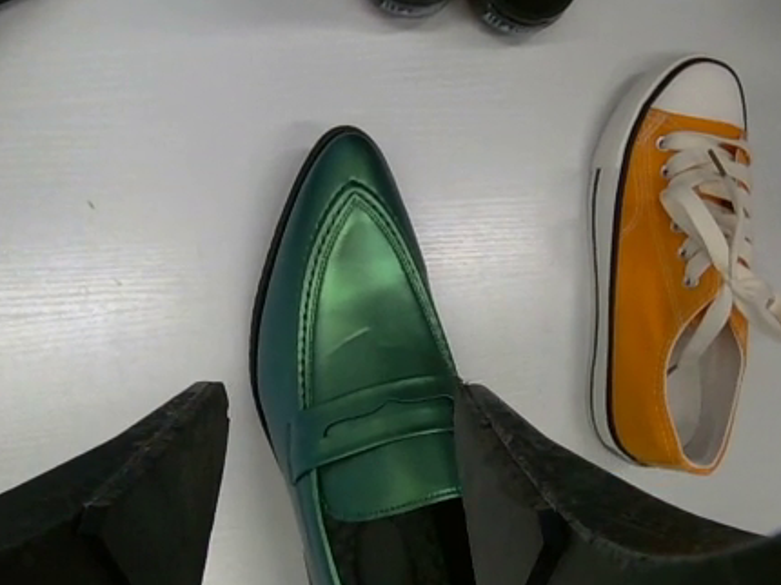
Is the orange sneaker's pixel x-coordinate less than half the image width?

no

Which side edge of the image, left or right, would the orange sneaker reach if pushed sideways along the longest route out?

left

